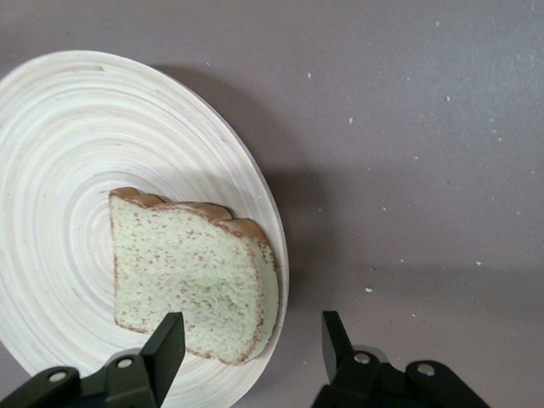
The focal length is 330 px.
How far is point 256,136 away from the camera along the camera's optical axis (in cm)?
24.3

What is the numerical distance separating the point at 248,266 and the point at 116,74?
16.0 centimetres

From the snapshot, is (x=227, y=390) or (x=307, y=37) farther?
(x=227, y=390)

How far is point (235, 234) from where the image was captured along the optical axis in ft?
0.706

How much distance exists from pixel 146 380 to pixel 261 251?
121 mm

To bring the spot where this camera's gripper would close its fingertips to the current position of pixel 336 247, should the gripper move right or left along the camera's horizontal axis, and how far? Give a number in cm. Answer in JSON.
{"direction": "right", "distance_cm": 5.6}

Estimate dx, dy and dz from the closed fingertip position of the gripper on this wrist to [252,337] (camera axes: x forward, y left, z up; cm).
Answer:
(6.4, 0.4, -3.2)

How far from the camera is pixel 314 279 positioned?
25.0 centimetres

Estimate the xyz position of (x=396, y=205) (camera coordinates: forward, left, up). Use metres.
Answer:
(0.222, -0.083, 0.000)

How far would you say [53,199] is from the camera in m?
0.294

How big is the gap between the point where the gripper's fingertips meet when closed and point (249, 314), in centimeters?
6.3

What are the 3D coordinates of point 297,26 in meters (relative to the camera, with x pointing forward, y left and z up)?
(0.220, -0.016, 0.120)

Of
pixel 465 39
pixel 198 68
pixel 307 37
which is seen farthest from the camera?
pixel 198 68

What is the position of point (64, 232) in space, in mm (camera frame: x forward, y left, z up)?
(302, 194, -25)

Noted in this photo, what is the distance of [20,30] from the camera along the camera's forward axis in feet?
0.946

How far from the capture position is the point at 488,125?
0.199 metres

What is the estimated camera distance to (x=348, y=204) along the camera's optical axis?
0.760 ft

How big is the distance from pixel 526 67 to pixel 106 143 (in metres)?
0.290

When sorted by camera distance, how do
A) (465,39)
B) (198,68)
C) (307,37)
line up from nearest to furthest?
(465,39) → (307,37) → (198,68)

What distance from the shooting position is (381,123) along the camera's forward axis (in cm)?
21.6

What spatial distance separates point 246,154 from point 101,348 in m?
0.244

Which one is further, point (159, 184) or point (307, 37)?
point (159, 184)

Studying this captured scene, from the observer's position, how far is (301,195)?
241 mm

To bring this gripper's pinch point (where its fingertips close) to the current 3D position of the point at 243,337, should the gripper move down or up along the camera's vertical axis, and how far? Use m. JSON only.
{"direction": "down", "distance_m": 0.034}

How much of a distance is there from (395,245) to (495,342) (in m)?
0.093

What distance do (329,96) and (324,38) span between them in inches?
1.48

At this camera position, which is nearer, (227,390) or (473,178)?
(473,178)
